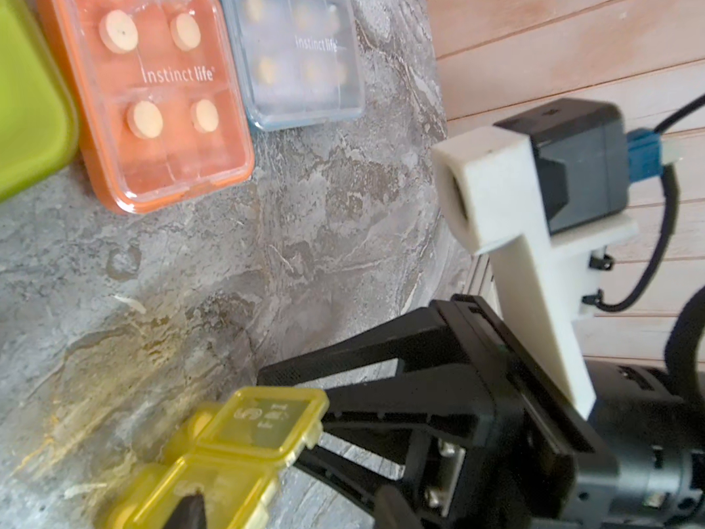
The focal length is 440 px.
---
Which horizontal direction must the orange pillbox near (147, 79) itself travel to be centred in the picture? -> right
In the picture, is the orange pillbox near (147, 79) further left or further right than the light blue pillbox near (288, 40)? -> left
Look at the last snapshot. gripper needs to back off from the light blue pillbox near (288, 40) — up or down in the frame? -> down
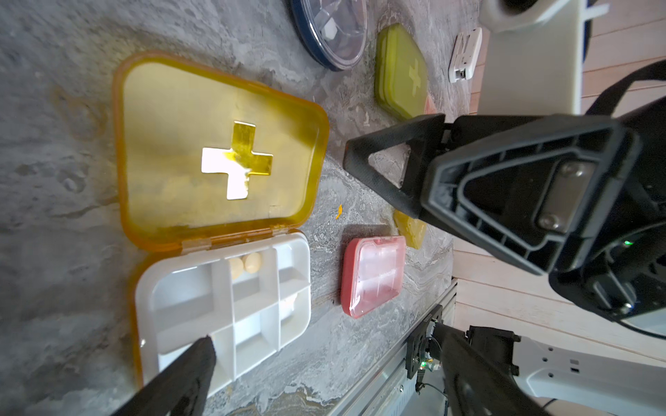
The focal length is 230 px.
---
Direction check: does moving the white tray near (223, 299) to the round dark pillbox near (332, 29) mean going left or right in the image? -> right
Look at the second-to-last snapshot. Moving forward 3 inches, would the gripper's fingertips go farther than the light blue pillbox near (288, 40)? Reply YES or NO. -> NO
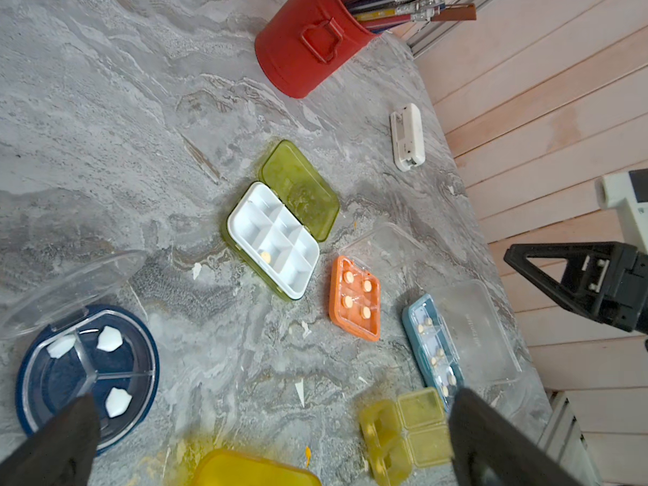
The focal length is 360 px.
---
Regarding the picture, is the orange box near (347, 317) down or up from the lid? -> down
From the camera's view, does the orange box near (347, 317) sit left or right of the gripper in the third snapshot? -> right
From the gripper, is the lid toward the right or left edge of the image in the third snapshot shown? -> right
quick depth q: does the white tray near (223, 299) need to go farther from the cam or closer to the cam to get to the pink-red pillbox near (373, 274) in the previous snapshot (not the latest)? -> farther
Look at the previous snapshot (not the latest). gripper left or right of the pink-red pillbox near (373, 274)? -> left
